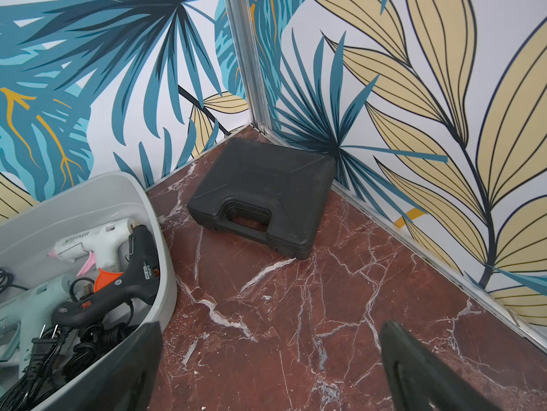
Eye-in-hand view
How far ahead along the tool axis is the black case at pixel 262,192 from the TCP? About 12.1 inches.
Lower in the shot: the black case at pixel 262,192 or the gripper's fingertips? The gripper's fingertips.
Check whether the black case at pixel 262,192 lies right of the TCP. No.
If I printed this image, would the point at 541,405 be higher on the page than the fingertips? No.
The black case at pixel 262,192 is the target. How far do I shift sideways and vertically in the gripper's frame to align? Left: 0.6 inches and down: 3.1 inches.
